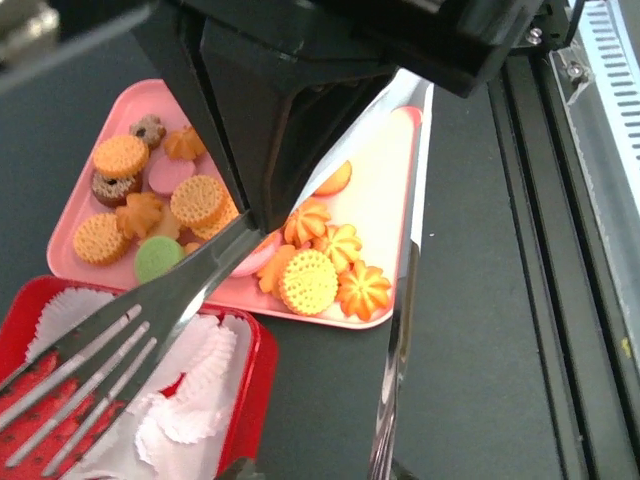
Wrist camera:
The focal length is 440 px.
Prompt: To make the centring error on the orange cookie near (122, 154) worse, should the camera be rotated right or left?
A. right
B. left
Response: A

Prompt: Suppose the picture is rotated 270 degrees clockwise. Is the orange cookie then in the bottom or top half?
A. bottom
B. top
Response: A

